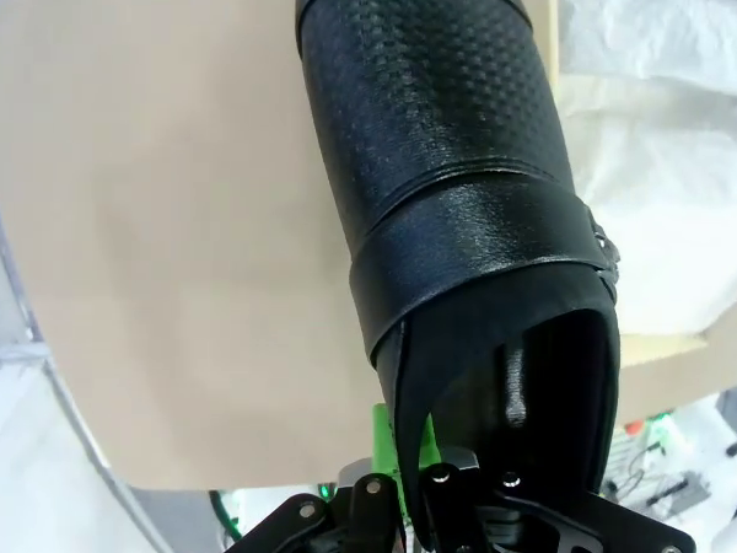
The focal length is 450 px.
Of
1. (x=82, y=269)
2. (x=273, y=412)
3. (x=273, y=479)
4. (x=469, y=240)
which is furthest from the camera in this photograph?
(x=273, y=479)

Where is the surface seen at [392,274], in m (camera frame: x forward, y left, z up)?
(0.102, -0.005, 0.000)

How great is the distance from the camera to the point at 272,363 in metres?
0.441

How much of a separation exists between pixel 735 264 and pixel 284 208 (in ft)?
1.454

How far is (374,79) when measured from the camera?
0.108m

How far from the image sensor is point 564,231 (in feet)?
0.321

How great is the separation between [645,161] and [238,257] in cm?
34.4

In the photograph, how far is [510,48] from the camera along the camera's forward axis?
0.109 m

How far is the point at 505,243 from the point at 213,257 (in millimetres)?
335

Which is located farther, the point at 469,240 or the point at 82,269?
the point at 82,269

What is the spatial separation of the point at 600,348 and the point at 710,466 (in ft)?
4.767

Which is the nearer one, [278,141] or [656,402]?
[278,141]

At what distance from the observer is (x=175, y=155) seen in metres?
0.338

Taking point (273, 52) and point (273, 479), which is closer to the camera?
point (273, 52)

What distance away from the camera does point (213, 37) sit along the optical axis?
299 mm

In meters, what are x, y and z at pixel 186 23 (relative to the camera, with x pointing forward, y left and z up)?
(0.290, 0.142, 0.198)

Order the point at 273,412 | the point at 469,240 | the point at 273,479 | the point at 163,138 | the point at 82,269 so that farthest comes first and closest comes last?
the point at 273,479, the point at 273,412, the point at 82,269, the point at 163,138, the point at 469,240

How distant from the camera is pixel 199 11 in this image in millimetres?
287

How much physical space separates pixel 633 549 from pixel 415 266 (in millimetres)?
78

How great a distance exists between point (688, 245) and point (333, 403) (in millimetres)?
385

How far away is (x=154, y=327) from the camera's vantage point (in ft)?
1.342

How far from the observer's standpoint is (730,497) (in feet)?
2.961

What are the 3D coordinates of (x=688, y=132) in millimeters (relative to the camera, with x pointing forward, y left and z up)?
(279, -255, 117)
